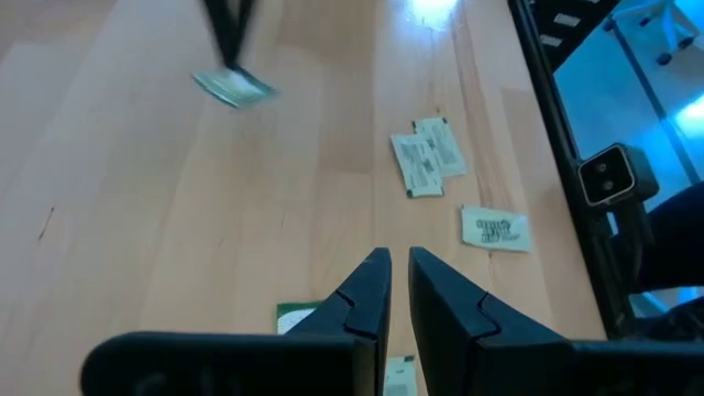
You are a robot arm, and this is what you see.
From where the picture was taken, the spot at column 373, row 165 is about 29.5cm away.
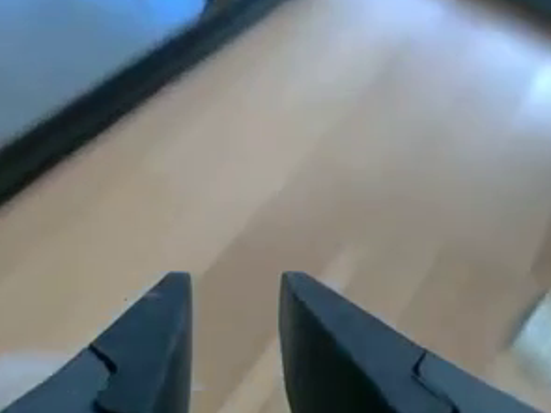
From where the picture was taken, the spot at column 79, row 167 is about 32.4cm away.
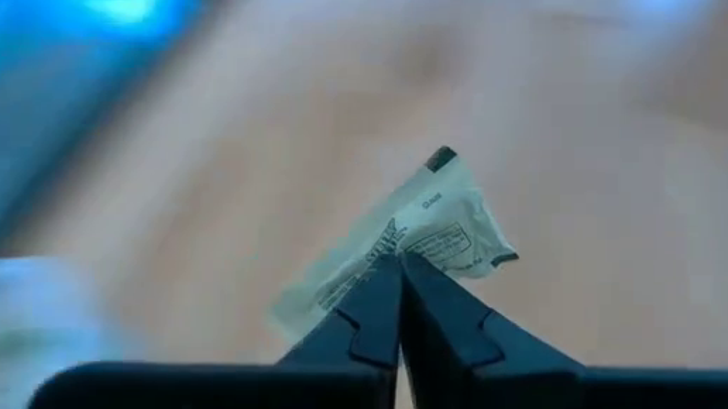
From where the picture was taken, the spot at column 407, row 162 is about 33.0cm away.
